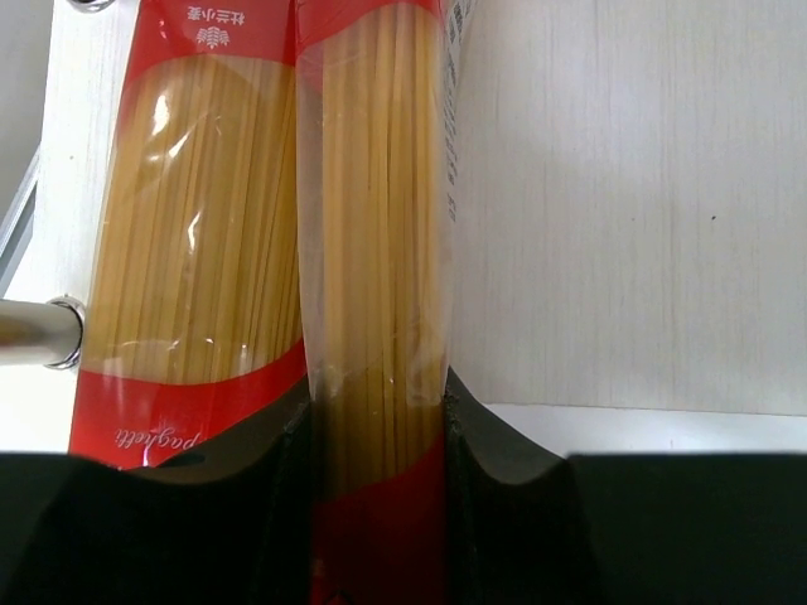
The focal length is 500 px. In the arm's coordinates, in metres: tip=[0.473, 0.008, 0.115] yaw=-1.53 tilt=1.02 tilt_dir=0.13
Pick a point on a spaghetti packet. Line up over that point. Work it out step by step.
Spaghetti packet: at (372, 252)
Where the gripper would land: (383, 362)
Offset right in the picture ≈ 0.007 m (measured parallel to the ground, though from here the point appears left of the landing spot)
Offset up in the picture ≈ 0.022 m
Picture right, in the arm's axes = (cos(yaw), sin(yaw)) = (cos(-1.53), sin(-1.53)) = (0.041, -0.999)
Picture up, in the arm's axes = (-sin(yaw), cos(yaw)) = (0.999, 0.041)
Move = offset right × picture right + offset up × picture up = 0.007 × (0.041, -0.999) + 0.022 × (0.999, 0.041) = (0.022, -0.006) m
Goal = tip + move = (0.473, 0.008) + (0.022, -0.006) = (0.495, 0.002) m
Distance to move = √(0.022² + (-0.006)²) = 0.023 m
Lined up before moving (within 0.02 m)? 0.023 ≥ 0.02, so no
